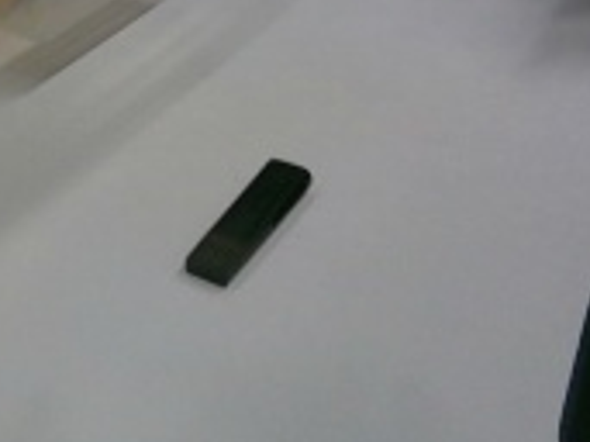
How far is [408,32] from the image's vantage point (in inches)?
15.29

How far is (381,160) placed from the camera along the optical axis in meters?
0.30

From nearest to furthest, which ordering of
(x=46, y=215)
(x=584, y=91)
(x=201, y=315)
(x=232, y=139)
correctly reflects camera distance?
1. (x=201, y=315)
2. (x=46, y=215)
3. (x=232, y=139)
4. (x=584, y=91)

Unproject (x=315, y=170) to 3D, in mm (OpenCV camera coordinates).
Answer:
(6, -19, 297)

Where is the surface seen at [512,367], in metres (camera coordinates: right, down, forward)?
(0.060, 0.042, 0.229)

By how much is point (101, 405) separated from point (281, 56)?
21.1cm

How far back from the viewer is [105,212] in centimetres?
27.0

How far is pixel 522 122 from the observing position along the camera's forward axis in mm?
329

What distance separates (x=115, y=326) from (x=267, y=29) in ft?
0.68

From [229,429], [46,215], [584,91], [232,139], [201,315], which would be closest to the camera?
[229,429]

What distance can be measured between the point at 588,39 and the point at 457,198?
143mm

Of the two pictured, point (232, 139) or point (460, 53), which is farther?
point (460, 53)

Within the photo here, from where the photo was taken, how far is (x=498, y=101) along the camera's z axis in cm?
34.1

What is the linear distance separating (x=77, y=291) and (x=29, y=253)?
27 millimetres

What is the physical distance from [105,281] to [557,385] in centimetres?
13.7

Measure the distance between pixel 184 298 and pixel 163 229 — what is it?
0.04 m

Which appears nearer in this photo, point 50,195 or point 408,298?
point 408,298

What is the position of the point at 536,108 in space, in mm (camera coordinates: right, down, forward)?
(95, -45, 339)

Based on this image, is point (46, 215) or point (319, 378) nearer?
point (319, 378)

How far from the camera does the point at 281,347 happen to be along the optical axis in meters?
0.23

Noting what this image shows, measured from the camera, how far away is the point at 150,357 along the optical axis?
0.22 m

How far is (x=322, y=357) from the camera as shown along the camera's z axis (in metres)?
0.23

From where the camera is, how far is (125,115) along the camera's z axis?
32.1 cm
